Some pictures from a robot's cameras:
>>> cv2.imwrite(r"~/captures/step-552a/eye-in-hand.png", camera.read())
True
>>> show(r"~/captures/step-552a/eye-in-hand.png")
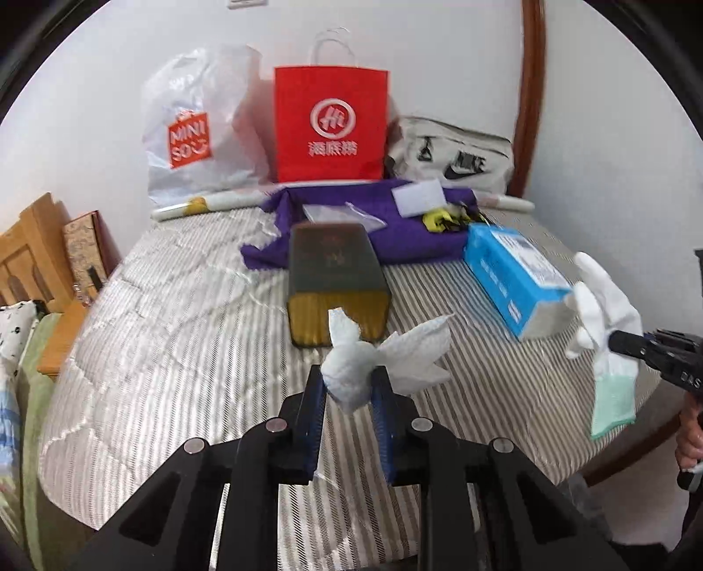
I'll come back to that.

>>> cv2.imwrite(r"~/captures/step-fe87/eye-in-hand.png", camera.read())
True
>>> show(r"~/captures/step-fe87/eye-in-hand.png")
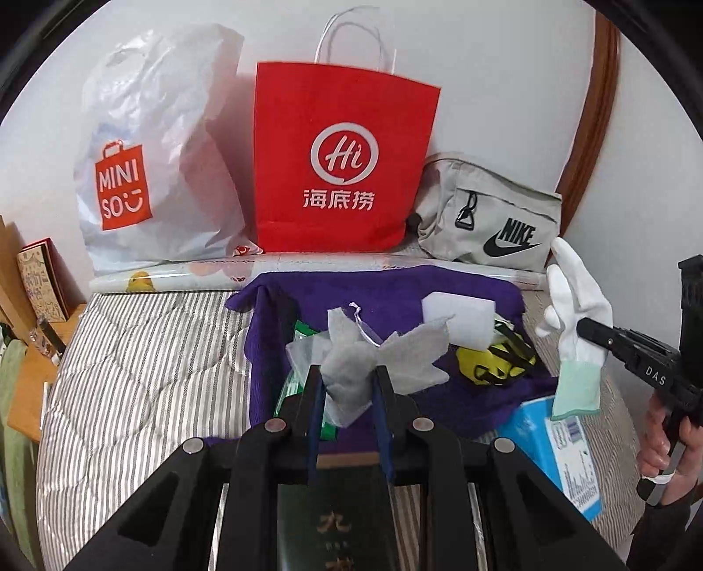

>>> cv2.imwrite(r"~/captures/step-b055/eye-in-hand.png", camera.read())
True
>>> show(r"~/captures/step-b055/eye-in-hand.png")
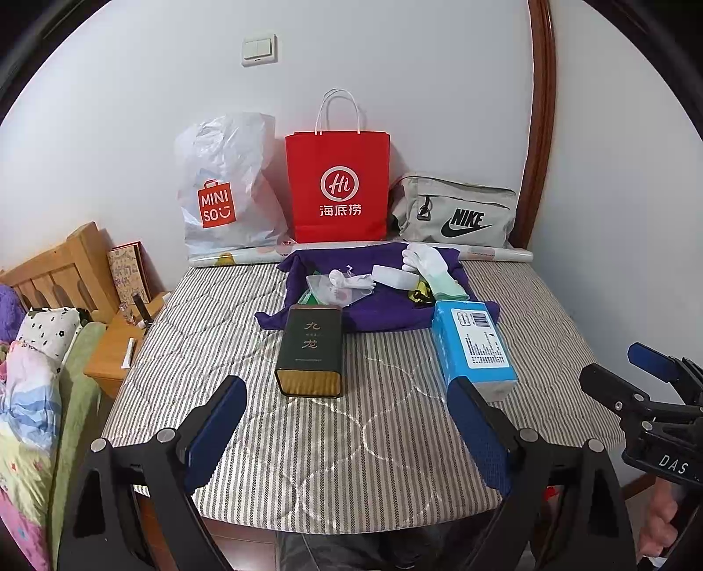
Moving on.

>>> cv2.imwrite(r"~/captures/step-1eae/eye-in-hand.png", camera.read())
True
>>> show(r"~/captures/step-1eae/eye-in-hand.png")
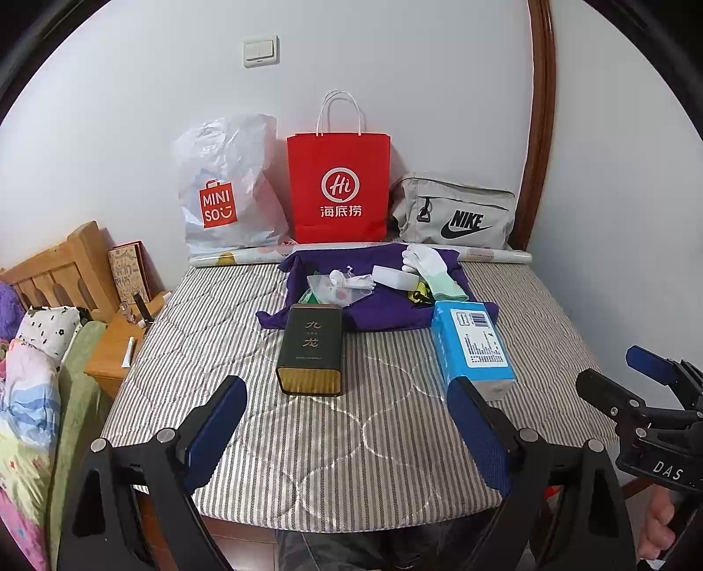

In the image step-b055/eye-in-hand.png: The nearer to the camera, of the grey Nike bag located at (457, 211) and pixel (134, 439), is pixel (134, 439).
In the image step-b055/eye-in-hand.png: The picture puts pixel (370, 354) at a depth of 15.9 in.
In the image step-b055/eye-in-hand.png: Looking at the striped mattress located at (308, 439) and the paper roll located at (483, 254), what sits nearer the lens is the striped mattress.
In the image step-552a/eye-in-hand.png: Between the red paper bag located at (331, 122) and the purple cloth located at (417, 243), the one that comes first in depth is the purple cloth.
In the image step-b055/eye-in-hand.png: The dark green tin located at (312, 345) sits 13.1 in from the camera.
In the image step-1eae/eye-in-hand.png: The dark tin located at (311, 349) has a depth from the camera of 12.9 in.
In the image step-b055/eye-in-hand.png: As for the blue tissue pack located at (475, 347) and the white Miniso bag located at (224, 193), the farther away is the white Miniso bag.
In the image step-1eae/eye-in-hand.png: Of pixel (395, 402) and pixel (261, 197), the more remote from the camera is pixel (261, 197).
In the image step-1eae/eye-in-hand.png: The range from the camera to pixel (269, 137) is 19.6 in.
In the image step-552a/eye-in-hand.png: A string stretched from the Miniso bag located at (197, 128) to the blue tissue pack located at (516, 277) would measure 20.7 in.
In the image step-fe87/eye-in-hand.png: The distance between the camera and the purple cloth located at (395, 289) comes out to 13.3 in.
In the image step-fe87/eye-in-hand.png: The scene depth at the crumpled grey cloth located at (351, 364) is 4.4 in.
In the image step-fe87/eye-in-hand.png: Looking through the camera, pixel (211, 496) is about 2.2 in away.
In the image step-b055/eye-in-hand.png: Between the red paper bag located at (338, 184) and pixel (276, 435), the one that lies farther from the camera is the red paper bag located at (338, 184).
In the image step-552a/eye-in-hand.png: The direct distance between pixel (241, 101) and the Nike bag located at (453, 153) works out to 17.7 in.
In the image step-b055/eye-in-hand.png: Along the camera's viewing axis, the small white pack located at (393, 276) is 18.7 in out.
